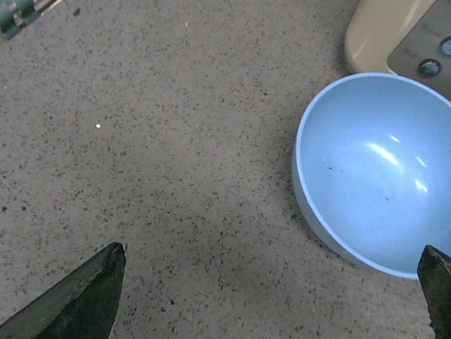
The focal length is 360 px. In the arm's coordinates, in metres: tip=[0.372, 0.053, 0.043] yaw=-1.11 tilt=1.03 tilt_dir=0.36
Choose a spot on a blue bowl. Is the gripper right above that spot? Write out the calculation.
Blue bowl: at (395, 177)
Going straight down, the gripper lands at: (212, 324)
Offset right in the image: about 0.133 m
Offset up in the image: about 0.107 m
Image right, in the arm's axes = (cos(yaw), sin(yaw)) = (cos(-1.11), sin(-1.11)) = (0.445, -0.896)
Image up, in the arm's axes = (-sin(yaw), cos(yaw)) = (0.896, 0.445)
Move = offset right * image right + offset up * image up = 0.133 * (0.445, -0.896) + 0.107 * (0.896, 0.445) = (0.155, -0.072) m
Goal = tip + move = (0.372, 0.053) + (0.155, -0.072) = (0.527, -0.019) m
Distance to move = sqrt(0.155^2 + (-0.072)^2) = 0.171 m
Lined up (within 0.02 m)? 0.171 >= 0.02, so no
